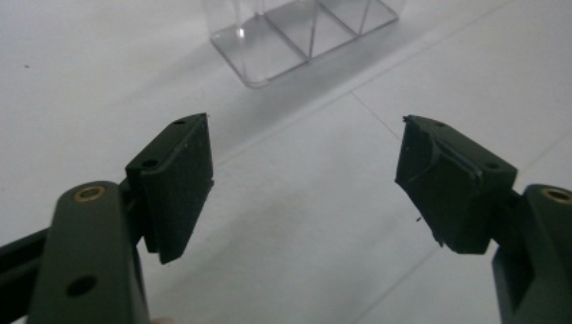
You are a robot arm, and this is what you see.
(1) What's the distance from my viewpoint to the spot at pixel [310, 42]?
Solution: The distance between the lens and the spot at pixel [310, 42] is 196 millimetres.
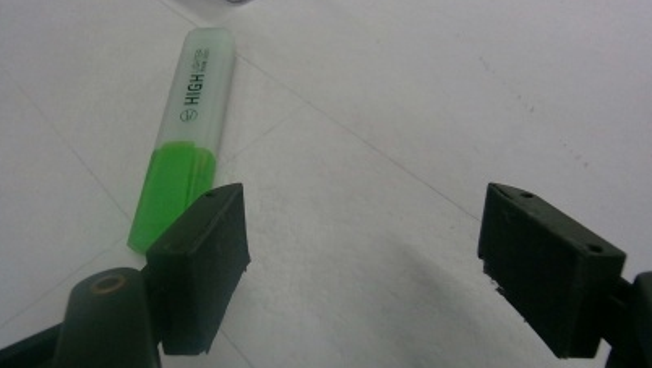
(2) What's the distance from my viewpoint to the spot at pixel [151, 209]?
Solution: The distance between the lens and the spot at pixel [151, 209] is 125 millimetres.
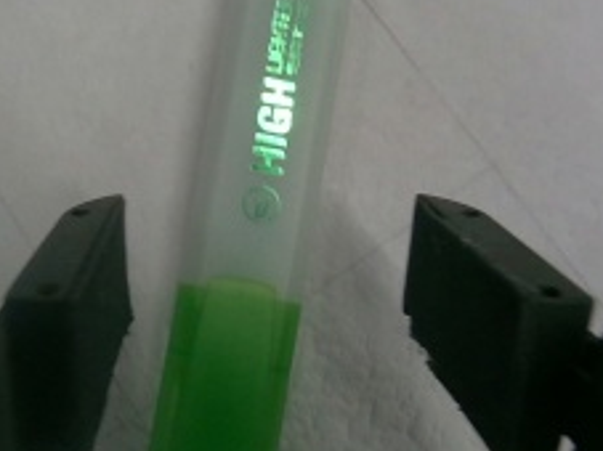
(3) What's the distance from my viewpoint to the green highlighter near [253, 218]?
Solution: The distance between the lens and the green highlighter near [253, 218] is 108 millimetres.
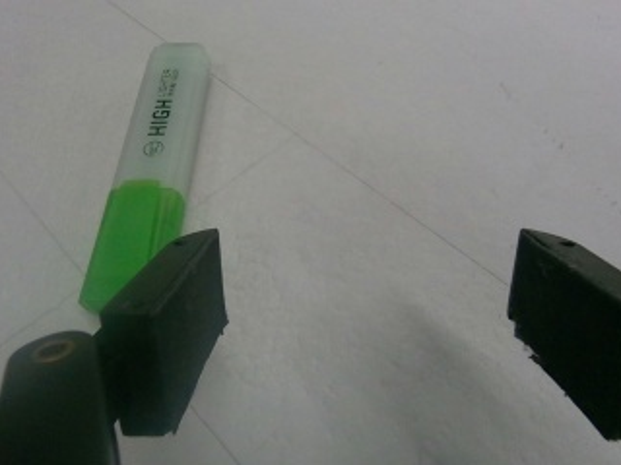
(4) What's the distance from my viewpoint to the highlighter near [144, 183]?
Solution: The distance between the lens and the highlighter near [144, 183] is 141 millimetres.
